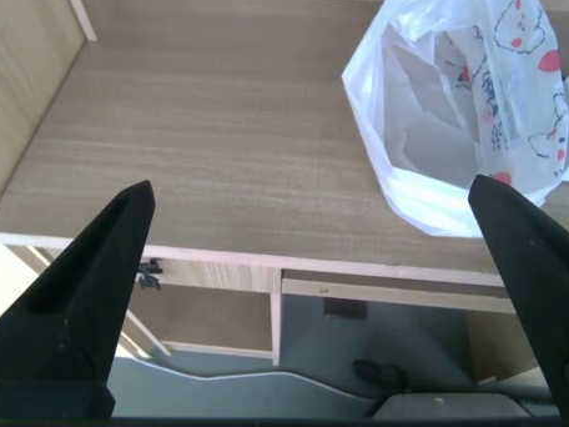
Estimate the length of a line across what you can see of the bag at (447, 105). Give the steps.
Actual span ≈ 21.8 cm
Endpoints: (361, 134), (561, 67)
Span in the image = √((561 − 361)² + (134 − 67)²) = 211 px
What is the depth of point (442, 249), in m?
0.418
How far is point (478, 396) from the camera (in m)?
0.991
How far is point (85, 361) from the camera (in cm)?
8.6
